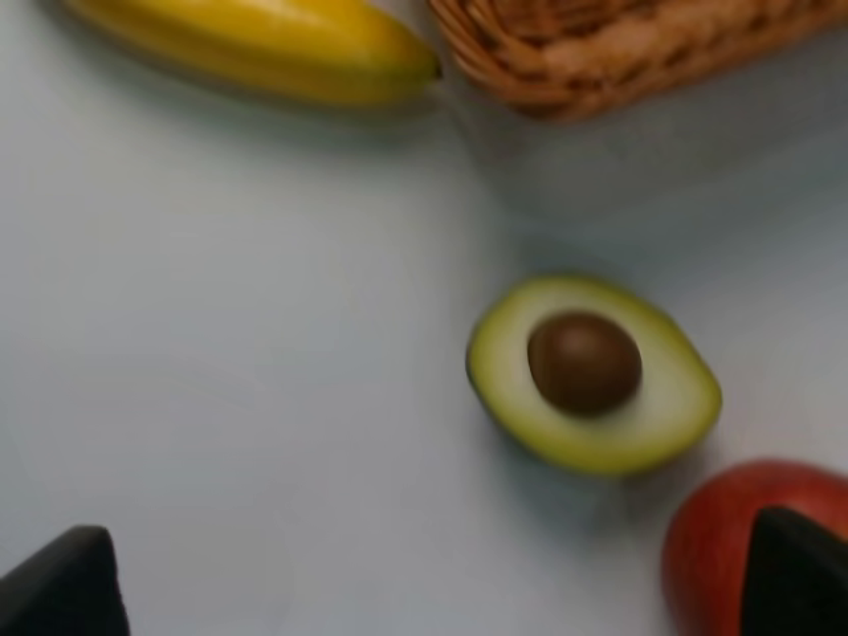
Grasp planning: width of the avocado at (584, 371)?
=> 7.6 cm.
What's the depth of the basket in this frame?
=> 24.1 cm.
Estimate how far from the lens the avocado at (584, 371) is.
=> 25.5 cm.
